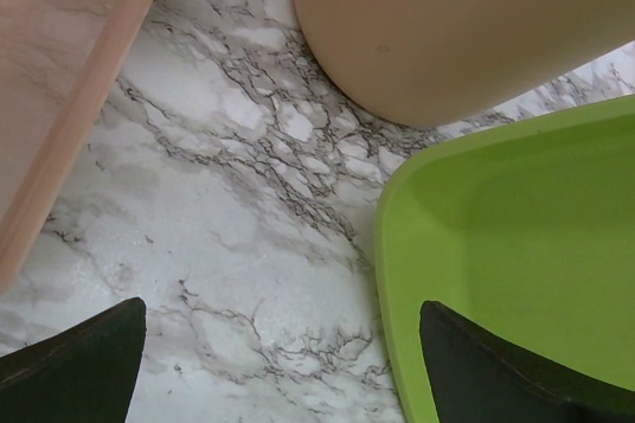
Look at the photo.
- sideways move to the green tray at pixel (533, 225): Right by 15.5 centimetres
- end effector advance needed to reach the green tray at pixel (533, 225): 12.2 centimetres
